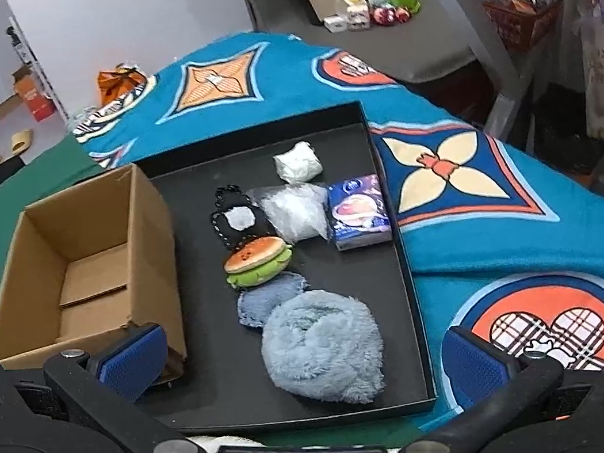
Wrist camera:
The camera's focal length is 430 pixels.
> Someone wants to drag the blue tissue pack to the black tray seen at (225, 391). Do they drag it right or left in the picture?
Left.
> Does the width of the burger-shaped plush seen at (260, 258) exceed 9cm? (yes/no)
No.
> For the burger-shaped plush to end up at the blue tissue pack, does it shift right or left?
Right.
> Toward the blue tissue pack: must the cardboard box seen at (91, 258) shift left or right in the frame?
Right.
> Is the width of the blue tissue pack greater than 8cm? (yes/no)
No.
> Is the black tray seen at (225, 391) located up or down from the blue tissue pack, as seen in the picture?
Down.
